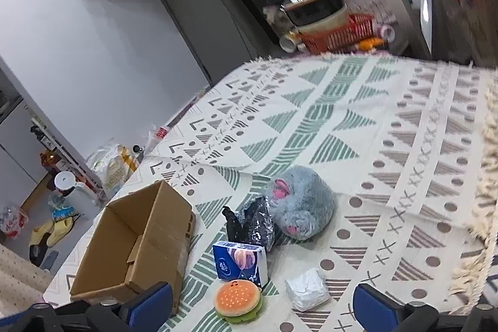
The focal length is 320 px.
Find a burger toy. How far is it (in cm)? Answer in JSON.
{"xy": [238, 299], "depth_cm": 36.0}
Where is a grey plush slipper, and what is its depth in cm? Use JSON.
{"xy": [301, 206], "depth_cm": 37.6}
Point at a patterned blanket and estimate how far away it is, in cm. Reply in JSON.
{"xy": [400, 134], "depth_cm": 46.2}
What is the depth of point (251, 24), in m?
0.89
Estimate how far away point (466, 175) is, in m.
0.37
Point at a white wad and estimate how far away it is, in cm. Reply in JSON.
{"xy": [306, 289], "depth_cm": 33.9}
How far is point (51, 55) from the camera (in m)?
1.14
